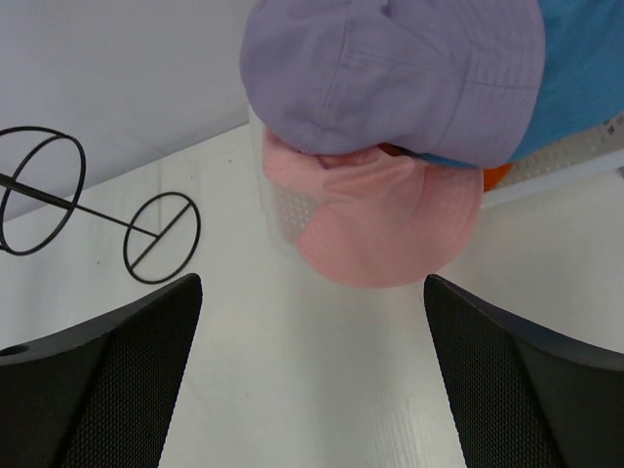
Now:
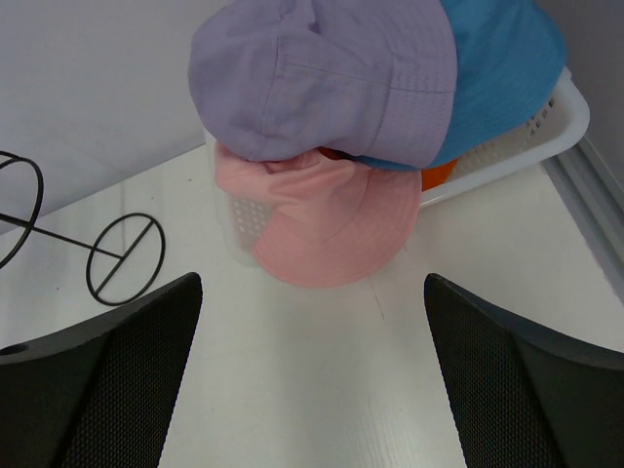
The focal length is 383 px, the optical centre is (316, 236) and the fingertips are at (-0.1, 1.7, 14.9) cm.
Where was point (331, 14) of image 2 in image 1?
out of view
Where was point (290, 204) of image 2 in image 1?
[342, 201]
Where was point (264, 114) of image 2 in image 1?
[324, 106]
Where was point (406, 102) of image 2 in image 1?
[482, 98]
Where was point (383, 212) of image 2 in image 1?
[441, 213]
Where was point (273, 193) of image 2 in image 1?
[325, 189]
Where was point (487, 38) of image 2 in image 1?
[582, 24]
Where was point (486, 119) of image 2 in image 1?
[564, 115]
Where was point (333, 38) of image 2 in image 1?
[408, 24]
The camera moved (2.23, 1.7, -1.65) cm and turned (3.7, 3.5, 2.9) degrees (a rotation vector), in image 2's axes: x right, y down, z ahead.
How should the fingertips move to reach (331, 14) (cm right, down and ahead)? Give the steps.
In image 1: out of view, so can't triangulate
Estimated depth: about 26.4 cm
Right of the camera: about 1.0 cm
Down from the camera: about -15.5 cm
Offset = (right, down, depth) - fingertips = (1.0, -15.5, 26.4) - (-0.1, 1.7, 14.9) = (1.1, -17.2, 11.5) cm
If I closed now, would that point be between the fingertips? no
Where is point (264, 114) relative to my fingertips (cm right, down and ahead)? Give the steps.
In image 1: (324, 106)
Lens distortion: small
With the camera's turn undone = (324, 106) rotated by (-3.7, -3.5, -2.9) degrees = (295, 133)
Parallax in x = 295 - 264 = 31 px
Pixels from centre = 295 - 316 = -21 px
Depth = (focal length * move right - pixels from centre * move ahead) / parallax = (383 * 2.23 - (-21) * (-1.65)) / 31 = (854.09 - 34.65) / 31 = 819.44 / 31 = 26.4 cm
Right of the camera = (x - centre x) * depth / focal length = (264 - 316) * 26.4 / 383 = -3.6 cm
Down from the camera = (y - centre y) * depth / focal length = (114 - 236) * 26.4 / 383 = -8.4 cm
Offset = (right, down, depth) - fingertips = (-3.6, -8.4, 26.4) - (-0.1, 1.7, 14.9) = (-3.5, -10.1, 11.5) cm
If I closed now, would that point be between the fingertips? no
